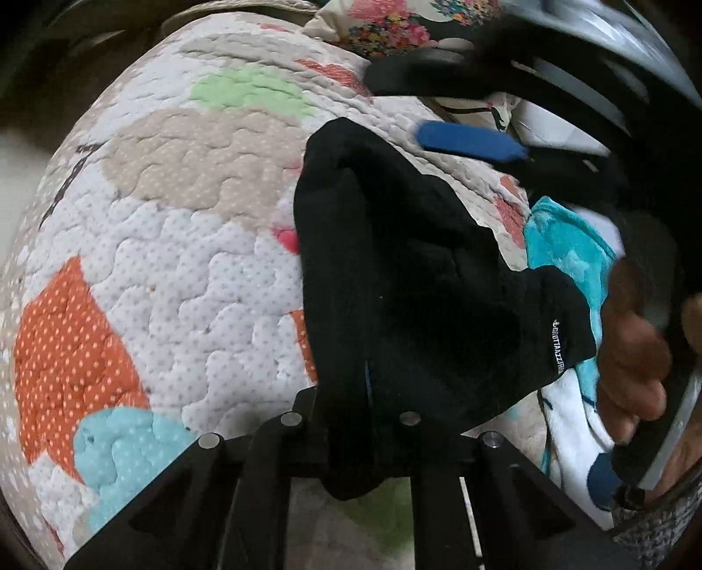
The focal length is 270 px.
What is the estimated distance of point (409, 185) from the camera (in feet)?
0.57

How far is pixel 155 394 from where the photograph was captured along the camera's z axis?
3.24 inches

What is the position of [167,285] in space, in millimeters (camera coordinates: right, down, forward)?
(-79, -4, 97)

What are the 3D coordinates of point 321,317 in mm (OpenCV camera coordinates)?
(-13, 10, 123)

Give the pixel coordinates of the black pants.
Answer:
(421,281)

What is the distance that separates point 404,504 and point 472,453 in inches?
4.20

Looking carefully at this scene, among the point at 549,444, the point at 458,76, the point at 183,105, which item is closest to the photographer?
the point at 458,76

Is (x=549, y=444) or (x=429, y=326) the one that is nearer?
(x=429, y=326)

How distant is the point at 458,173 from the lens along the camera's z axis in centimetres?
28.2

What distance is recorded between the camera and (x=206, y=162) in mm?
120

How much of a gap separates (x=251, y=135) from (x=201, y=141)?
3.4cm

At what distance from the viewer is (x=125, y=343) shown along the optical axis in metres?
0.08

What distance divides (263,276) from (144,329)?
62 millimetres

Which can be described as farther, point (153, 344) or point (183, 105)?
point (183, 105)

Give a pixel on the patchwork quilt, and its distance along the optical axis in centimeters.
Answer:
(176,246), 10.3 centimeters

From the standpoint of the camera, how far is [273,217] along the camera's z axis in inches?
5.36

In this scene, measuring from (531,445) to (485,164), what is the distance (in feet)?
1.38

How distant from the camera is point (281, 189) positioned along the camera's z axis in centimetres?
14.4

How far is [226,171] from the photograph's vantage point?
0.414 feet
